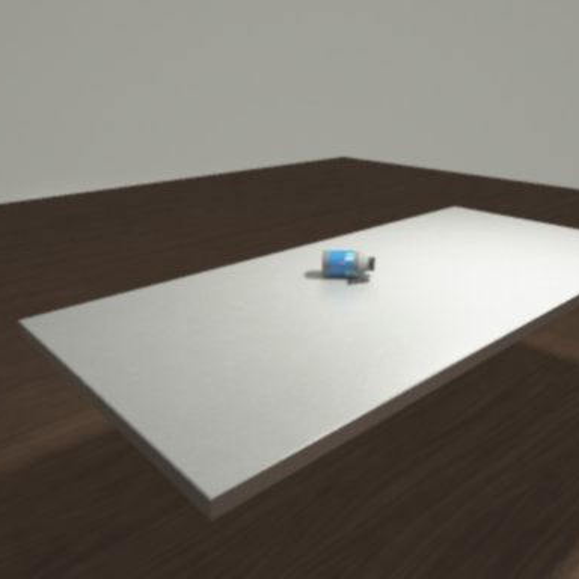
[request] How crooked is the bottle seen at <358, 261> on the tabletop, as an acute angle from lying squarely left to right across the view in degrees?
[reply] 8 degrees.
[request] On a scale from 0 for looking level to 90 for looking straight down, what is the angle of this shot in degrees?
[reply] 21 degrees.
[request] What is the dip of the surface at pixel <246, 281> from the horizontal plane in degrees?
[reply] 0 degrees.
